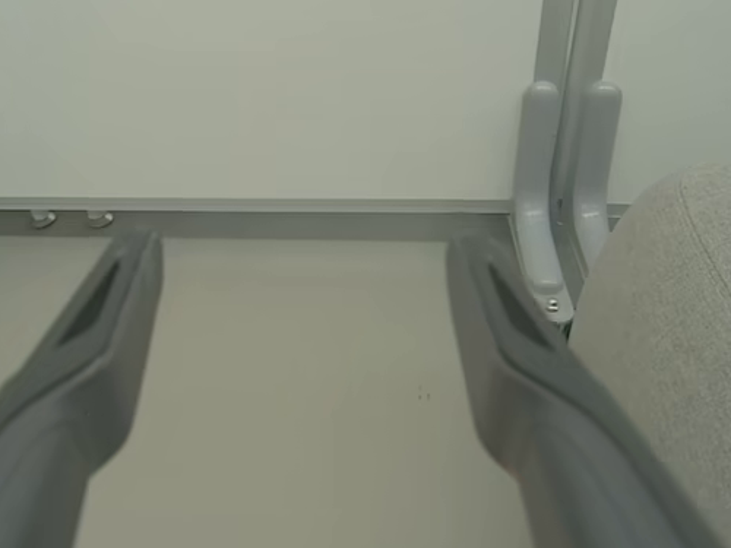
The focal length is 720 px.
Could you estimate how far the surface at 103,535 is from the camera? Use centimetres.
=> 64.4 centimetres.
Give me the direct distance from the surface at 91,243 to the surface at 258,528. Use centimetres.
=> 49.7 centimetres.
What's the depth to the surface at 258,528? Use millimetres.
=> 651 millimetres.
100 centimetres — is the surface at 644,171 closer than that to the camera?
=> Yes.
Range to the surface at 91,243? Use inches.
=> 37.9 inches.
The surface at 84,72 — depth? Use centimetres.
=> 80.3 centimetres.
